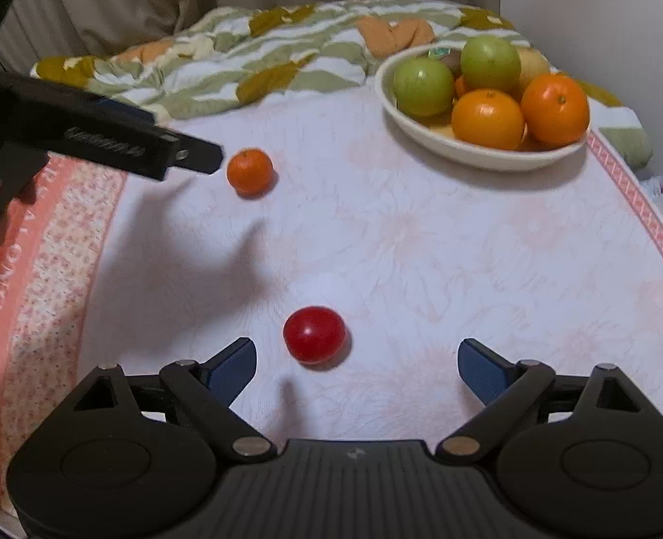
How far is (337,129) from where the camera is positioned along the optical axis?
0.30 m

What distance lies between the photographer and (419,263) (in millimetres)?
222

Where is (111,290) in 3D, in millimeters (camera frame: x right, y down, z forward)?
(-173, 17, 243)

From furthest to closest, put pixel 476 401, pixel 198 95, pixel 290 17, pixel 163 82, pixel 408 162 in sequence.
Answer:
pixel 290 17 → pixel 163 82 → pixel 198 95 → pixel 408 162 → pixel 476 401

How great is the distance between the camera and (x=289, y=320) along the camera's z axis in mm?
191

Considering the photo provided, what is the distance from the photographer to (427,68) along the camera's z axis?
0.26 metres

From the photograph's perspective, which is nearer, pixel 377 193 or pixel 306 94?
pixel 377 193

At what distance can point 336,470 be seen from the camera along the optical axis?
0.05 meters

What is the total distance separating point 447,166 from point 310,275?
0.457 ft

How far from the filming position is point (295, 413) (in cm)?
18.3

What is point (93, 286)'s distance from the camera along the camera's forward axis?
0.25 metres

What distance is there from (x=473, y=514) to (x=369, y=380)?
15.1 cm

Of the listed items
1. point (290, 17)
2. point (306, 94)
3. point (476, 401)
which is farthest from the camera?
point (290, 17)

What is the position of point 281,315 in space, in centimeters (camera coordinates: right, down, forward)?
(-3.1, 2.8, 21.5)

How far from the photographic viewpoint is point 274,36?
2.835 ft

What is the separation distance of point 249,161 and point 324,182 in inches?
2.34

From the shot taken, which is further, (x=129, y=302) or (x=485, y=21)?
(x=485, y=21)

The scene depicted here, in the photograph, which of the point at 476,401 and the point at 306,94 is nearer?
the point at 476,401

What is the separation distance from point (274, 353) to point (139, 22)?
1430 mm

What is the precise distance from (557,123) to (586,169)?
73 mm

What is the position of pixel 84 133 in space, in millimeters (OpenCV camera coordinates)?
(-98, -52, 109)

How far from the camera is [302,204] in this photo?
26.0 centimetres

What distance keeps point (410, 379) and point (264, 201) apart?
0.17 meters
